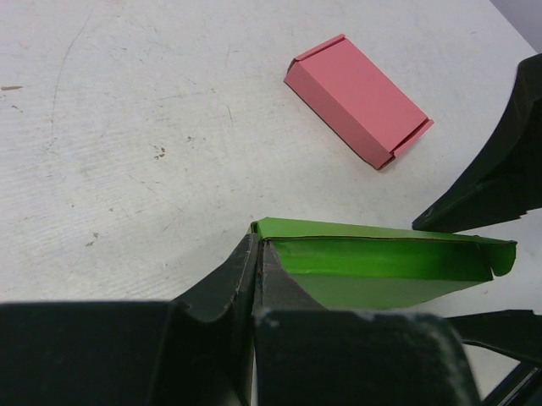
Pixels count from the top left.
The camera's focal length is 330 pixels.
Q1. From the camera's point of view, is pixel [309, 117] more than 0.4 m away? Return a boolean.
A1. false

